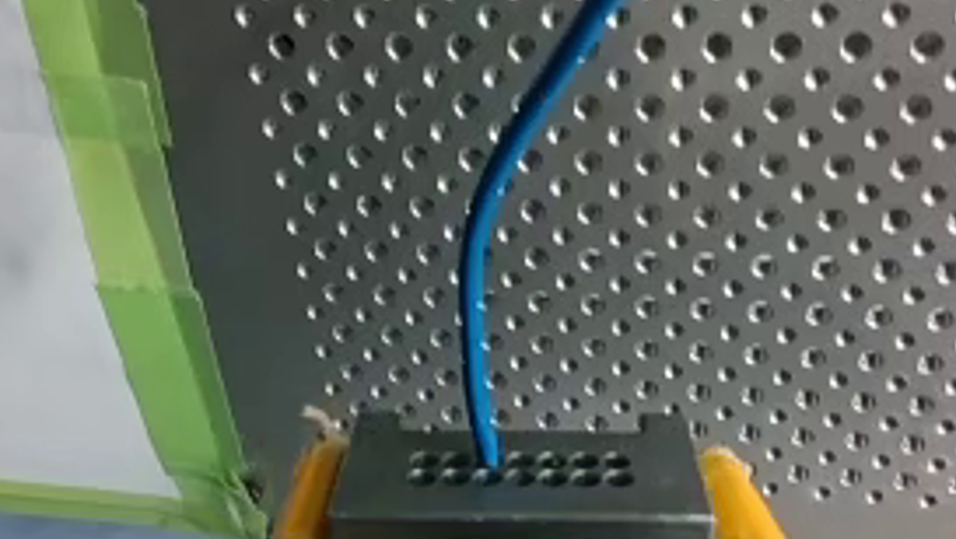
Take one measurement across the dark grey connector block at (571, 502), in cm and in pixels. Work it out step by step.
Actual size ≈ 4.4 cm
Opposite edges: (331, 499), (709, 504)
Size in the image = √((709 - 331)² + (504 - 499)²) = 378 px
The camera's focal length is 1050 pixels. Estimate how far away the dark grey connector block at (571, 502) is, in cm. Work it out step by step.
Depth = focal length · actual size / size in the image = 1050 · 4.4 / 378 = 12.2 cm
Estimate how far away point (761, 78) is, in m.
0.323
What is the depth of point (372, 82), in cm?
34.8
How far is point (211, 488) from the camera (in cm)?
49.1
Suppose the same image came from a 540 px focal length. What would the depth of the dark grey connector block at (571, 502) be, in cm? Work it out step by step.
Depth = focal length · actual size / size in the image = 540 · 4.4 / 378 = 6.3 cm
